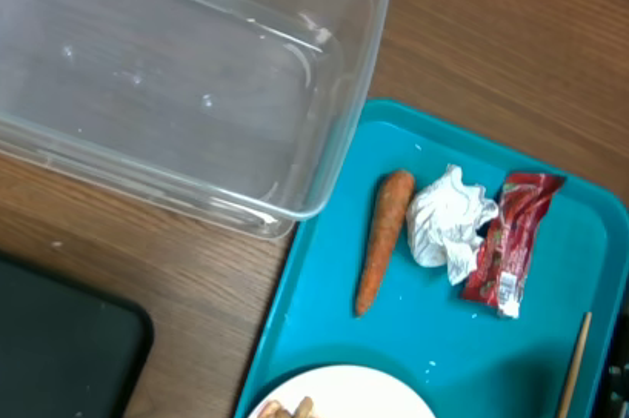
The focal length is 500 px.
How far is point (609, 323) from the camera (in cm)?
44.9
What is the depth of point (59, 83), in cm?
39.7
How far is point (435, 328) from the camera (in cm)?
43.7
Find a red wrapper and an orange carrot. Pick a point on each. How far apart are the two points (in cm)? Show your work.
Red wrapper: pixel (495, 283), depth ~ 41.9 cm
Orange carrot: pixel (396, 191), depth ~ 40.9 cm
Gap across the image ~ 11.6 cm
Depth gap = 41.9 - 40.9 = 1.0 cm
Total distance = sqrt(gap across the image**2 + depth gap**2) = sqrt(11.6**2 + 1.0**2) = 11.6 cm
